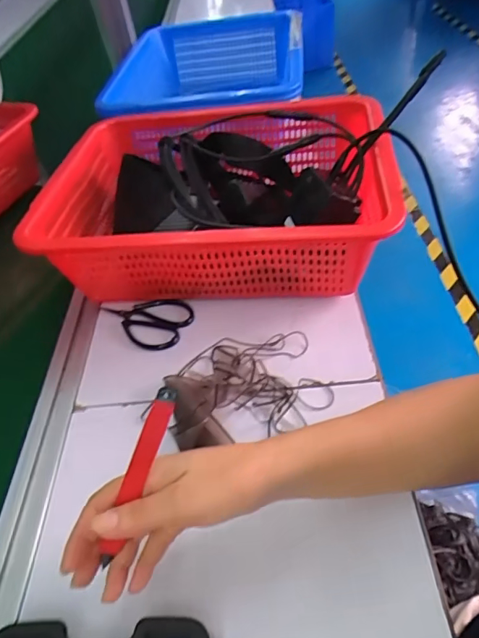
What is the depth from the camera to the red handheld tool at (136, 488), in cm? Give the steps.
Opposite edges: (169, 390), (102, 568)
Real size across the line of sight ≈ 11.9 cm
Size in pixels = √((169 - 102)² + (568 - 390)²) = 190 px
Focal length ≈ 480 px
Depth = focal length × real size / size in pixels = 480 × 11.9 / 190 = 30.1 cm
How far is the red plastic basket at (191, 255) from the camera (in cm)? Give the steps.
Opposite edges: (17, 226), (405, 216)
Real size across the line of sight ≈ 47.3 cm
Size in pixels = √((405 - 17)² + (226 - 216)²) = 388 px
Depth = focal length × real size / size in pixels = 480 × 47.3 / 388 = 58.5 cm
